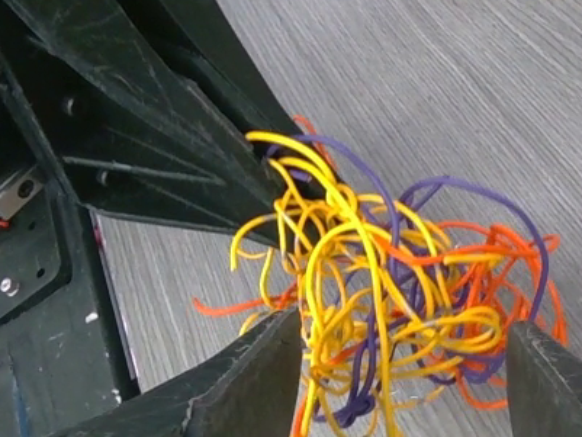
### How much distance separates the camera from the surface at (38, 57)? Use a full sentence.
The range from the camera to the surface at (38, 57) is 171 mm.

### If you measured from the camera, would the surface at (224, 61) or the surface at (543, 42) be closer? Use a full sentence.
Of the two, the surface at (224, 61) and the surface at (543, 42), the one nearest the camera is the surface at (224, 61).

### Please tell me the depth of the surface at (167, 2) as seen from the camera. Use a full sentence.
The picture puts the surface at (167, 2) at a depth of 169 mm.

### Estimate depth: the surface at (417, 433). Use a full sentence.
The picture puts the surface at (417, 433) at a depth of 245 mm.

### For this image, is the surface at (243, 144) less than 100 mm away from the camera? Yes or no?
no

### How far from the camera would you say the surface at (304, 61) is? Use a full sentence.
The picture puts the surface at (304, 61) at a depth of 381 mm.

